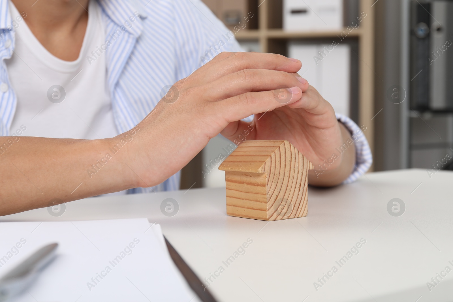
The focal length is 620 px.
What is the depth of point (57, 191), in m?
0.49
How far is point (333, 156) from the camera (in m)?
0.57
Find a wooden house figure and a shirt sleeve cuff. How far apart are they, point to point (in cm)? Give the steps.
Wooden house figure: pixel (267, 180), depth ≈ 46.9 cm
Shirt sleeve cuff: pixel (359, 148), depth ≈ 65.8 cm
Offset in the image plane ≈ 11.3 cm
Depth offset = 65.8 − 46.9 = 18.9 cm
Total distance = √(offset in the image plane² + depth offset²) = √(11.3² + 18.9²) = 22.0 cm
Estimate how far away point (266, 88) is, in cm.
50.4
